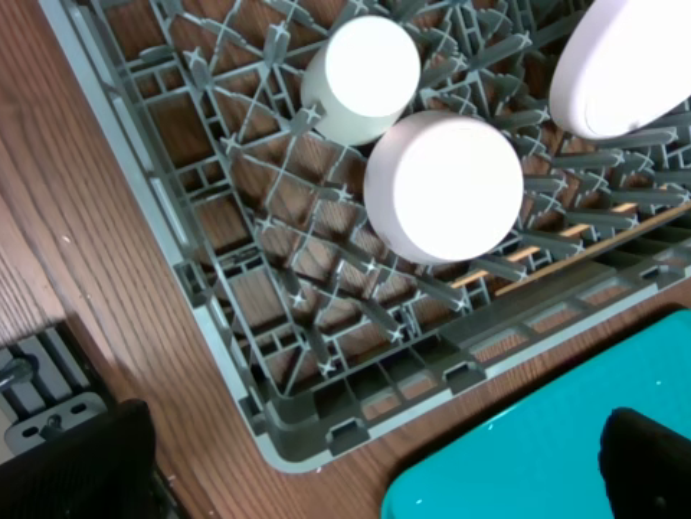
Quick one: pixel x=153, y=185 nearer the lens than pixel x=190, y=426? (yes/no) Yes
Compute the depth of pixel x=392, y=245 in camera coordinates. 34.6 centimetres
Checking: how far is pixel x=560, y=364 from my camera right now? 46.9 centimetres
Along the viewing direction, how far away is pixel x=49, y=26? 33.9 centimetres
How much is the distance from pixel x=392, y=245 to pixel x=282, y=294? 10.3 centimetres
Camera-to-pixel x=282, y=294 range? 38.8 centimetres
